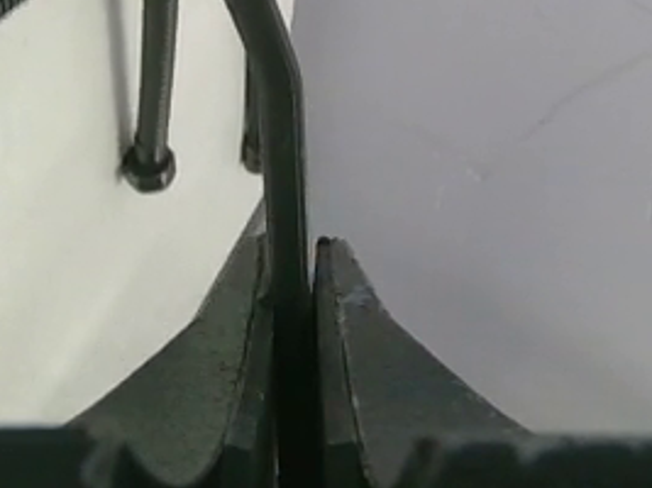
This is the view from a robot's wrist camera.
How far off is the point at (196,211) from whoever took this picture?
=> Roughly 60.1cm.
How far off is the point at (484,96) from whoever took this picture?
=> Roughly 74.9cm.
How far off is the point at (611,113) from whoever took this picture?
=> Roughly 72.9cm.
